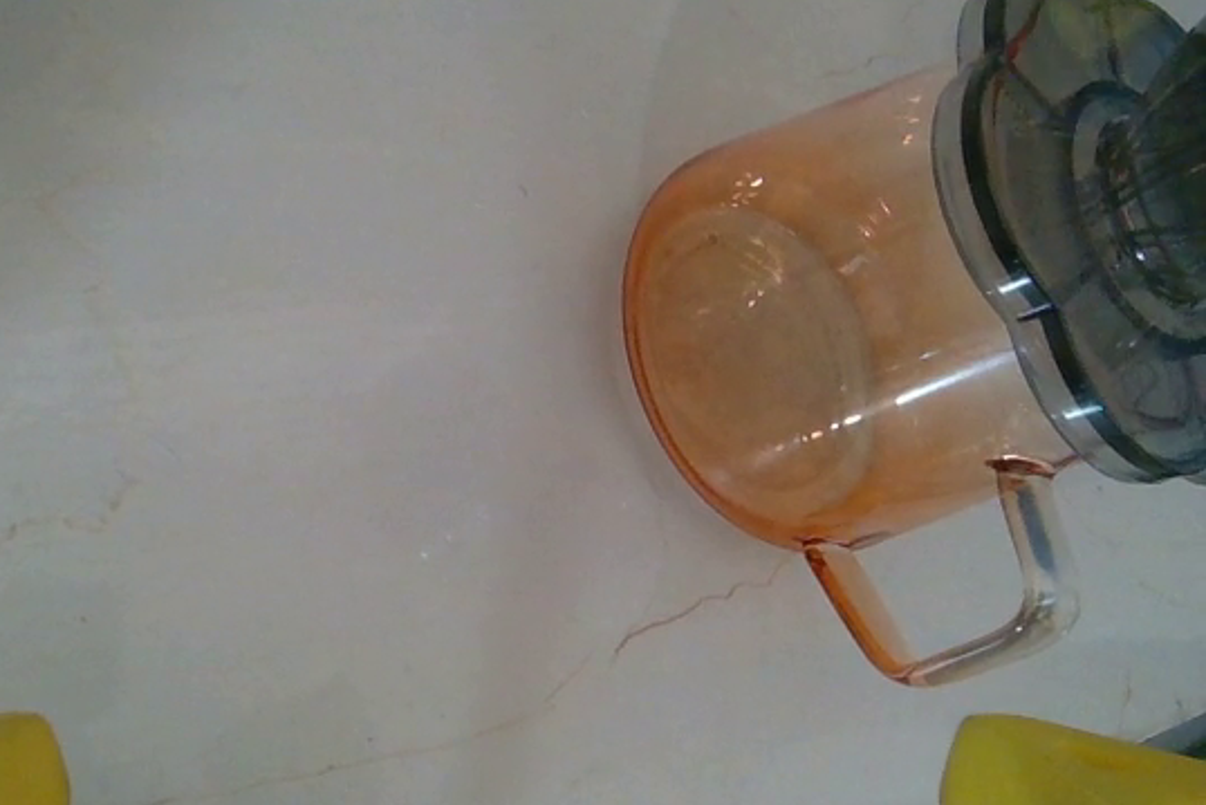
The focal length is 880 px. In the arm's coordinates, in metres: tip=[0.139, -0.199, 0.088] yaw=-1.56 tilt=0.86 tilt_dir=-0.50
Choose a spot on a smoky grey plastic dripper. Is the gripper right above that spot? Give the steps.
Smoky grey plastic dripper: pixel (1095, 232)
Spot straight below the gripper: (299, 727)
Offset right in the picture ≈ 0.099 m
Offset up in the picture ≈ 0.077 m
Picture right, in the arm's axes = (cos(yaw), sin(yaw)) = (cos(-1.56), sin(-1.56)) = (0.011, -1.000)
Picture up, in the arm's axes = (-sin(yaw), cos(yaw)) = (1.000, 0.011)
Move = offset right × picture right + offset up × picture up = 0.099 × (0.011, -1.000) + 0.077 × (1.000, 0.011) = (0.078, -0.098) m
Goal = tip + move = (0.139, -0.199) + (0.078, -0.098) = (0.217, -0.297) m
Length of the move = √(0.078² + (-0.098)²) = 0.125 m
Lined up (within 0.02 m)? 0.125 ≥ 0.02, so no
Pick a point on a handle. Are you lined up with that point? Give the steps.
Handle: pixel (1043, 548)
Spot straight below the gripper: (299, 727)
Offset right in the picture ≈ 0.105 m
Offset up in the picture ≈ 0.029 m
Picture right, in the arm's axes = (cos(yaw), sin(yaw)) = (cos(-1.56), sin(-1.56)) = (0.011, -1.000)
Picture up, in the arm's axes = (-sin(yaw), cos(yaw)) = (1.000, 0.011)
Move = offset right × picture right + offset up × picture up = 0.105 × (0.011, -1.000) + 0.029 × (1.000, 0.011) = (0.030, -0.105) m
Goal = tip + move = (0.139, -0.199) + (0.030, -0.105) = (0.169, -0.304) m
Length of the move = √(0.030² + (-0.105)²) = 0.109 m
Lined up (within 0.02 m)? 0.109 ≥ 0.02, so no
